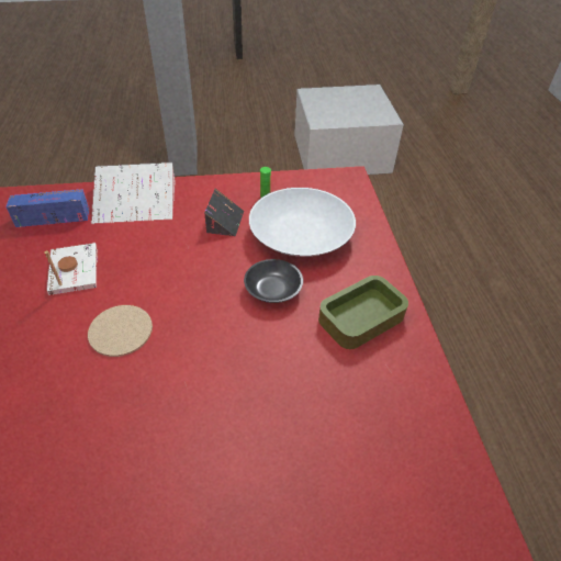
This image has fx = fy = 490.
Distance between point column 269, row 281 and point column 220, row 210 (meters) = 0.163 metres
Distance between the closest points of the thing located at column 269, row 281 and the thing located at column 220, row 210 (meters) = 0.091 metres
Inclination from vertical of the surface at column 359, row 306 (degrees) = 90 degrees
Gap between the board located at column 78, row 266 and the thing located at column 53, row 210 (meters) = 0.072 metres
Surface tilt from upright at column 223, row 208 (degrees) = 49 degrees
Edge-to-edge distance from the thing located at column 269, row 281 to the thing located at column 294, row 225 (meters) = 0.011 metres
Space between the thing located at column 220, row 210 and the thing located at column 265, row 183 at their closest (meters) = 0.046 metres
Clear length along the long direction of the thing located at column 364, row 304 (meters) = 0.096 metres
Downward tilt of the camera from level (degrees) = 46 degrees
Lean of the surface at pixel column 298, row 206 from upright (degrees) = 58 degrees
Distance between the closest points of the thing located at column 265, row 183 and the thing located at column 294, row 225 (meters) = 0.025 metres
